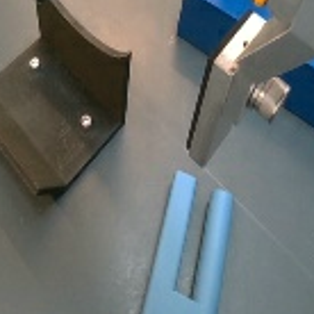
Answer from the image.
> Would you say the surface at (x=78, y=98) is behind the surface at (x=108, y=5), depth-wise, from the camera's view? True or false?
False
> Would you say the surface at (x=44, y=298) is behind the surface at (x=182, y=126), depth-wise, from the camera's view? True or false?
False
> Where along the depth axis is the fixture at (x=49, y=114), counting from the camera?
32.8cm
> Say the depth of the surface at (x=85, y=247).
29.3cm
> From where this photo was taken, how far away is the surface at (x=260, y=221)?
32.6cm
